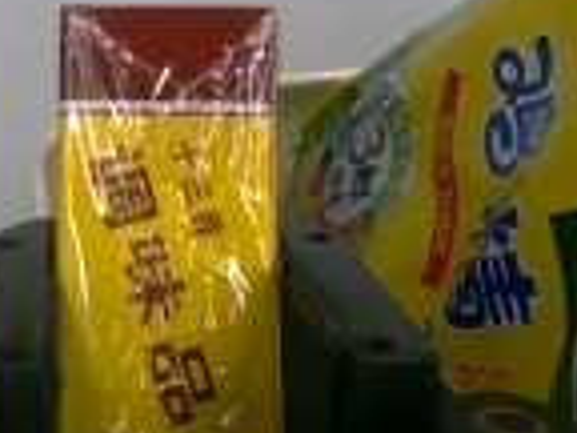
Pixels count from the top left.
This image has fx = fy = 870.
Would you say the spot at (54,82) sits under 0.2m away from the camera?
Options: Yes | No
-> No
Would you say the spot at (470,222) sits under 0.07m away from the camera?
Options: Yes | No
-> No
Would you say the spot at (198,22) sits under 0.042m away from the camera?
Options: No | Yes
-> No
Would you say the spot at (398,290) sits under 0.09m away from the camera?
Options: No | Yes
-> No
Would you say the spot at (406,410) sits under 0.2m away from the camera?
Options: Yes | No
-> Yes
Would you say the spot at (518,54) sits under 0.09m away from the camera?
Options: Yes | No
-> No
